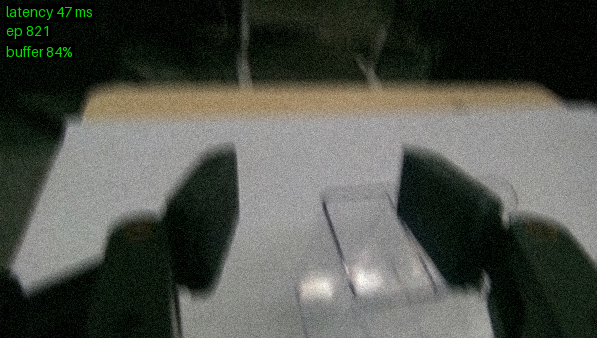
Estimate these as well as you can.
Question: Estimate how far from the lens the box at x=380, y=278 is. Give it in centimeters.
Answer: Around 25 cm.

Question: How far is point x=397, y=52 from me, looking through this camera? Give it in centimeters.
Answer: That's 210 cm.

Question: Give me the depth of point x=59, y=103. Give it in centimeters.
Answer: Its depth is about 123 cm.

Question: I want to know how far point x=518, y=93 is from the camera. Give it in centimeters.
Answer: It's about 58 cm away.

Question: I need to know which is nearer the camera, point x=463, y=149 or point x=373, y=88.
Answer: Closer: point x=463, y=149

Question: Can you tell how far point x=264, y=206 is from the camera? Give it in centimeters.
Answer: Roughly 28 cm from the viewpoint.

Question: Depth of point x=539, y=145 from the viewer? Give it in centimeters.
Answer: Close to 43 cm.

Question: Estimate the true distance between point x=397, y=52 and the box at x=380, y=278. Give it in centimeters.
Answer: It's about 215 cm.

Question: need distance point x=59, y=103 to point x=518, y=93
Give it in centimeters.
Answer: It comes to 154 cm.

